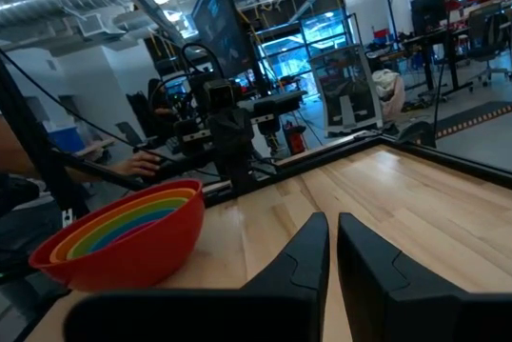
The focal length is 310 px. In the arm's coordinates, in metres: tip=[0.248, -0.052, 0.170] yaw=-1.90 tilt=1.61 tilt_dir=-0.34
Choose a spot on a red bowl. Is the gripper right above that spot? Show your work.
Red bowl: at (135, 262)
Spot straight below the gripper: below the picture
Error right in the picture: about -0.280 m
Error up in the picture: about 0.253 m
Picture right, in the arm's axes = (cos(yaw), sin(yaw)) = (cos(-1.90), sin(-1.90)) = (-0.323, -0.946)
Picture up, in the arm's axes = (-sin(yaw), cos(yaw)) = (0.946, -0.323)
Move = error right * picture right + error up * picture up = -0.280 * (-0.323, -0.946) + 0.253 * (0.946, -0.323) = (0.330, 0.183) m
Goal = tip + move = (0.248, -0.052) + (0.330, 0.183) = (0.578, 0.131) m
Length of the move = sqrt(0.330^2 + 0.183^2) = 0.377 m
Lined up (within 0.02 m)? 0.377 >= 0.02, so no
